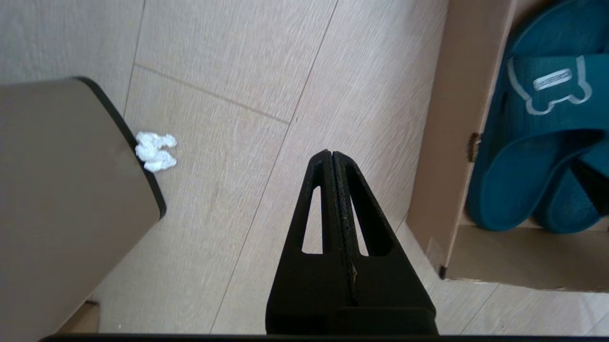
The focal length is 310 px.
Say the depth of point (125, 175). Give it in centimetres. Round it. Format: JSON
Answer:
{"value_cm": 37}
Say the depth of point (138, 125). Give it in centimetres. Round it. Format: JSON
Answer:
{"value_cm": 40}
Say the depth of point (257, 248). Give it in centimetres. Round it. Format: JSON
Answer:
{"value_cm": 47}
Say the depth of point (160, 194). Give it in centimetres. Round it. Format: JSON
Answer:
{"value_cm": 43}
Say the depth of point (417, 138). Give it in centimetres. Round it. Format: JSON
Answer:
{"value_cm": 41}
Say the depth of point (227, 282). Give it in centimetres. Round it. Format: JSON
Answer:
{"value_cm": 49}
